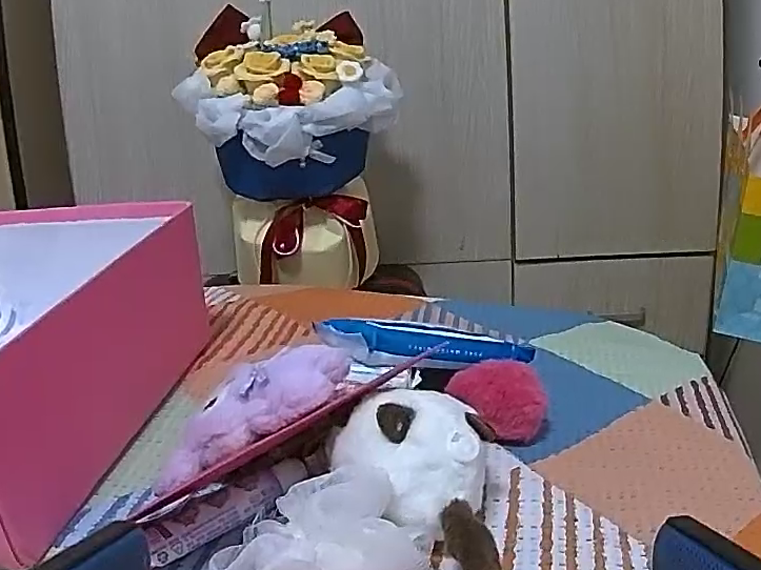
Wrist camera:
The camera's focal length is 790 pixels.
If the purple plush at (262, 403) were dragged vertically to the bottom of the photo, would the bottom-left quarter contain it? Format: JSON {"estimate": "yes"}
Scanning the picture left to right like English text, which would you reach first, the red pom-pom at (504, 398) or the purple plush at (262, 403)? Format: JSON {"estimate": "the purple plush"}
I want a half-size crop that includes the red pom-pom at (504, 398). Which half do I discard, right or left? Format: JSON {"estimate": "left"}
